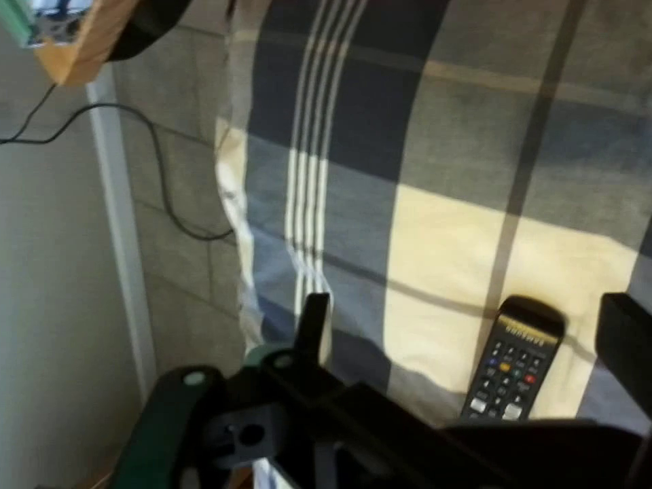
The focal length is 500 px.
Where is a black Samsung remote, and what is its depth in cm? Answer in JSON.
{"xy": [525, 337], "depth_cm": 33.8}
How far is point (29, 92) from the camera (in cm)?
134.7
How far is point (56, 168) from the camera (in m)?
1.481
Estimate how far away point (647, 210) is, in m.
0.277
